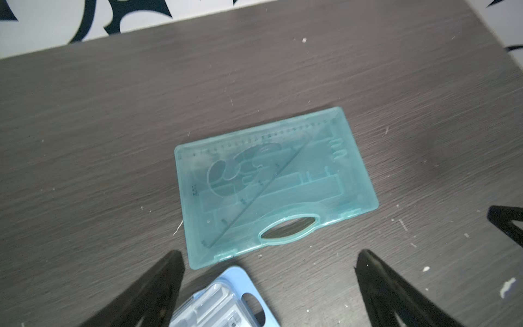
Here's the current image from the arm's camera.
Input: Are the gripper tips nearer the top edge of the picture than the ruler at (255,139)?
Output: no
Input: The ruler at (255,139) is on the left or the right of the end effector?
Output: left
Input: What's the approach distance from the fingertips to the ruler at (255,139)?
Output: 20.5 cm
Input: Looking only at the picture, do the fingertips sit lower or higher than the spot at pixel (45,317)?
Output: higher
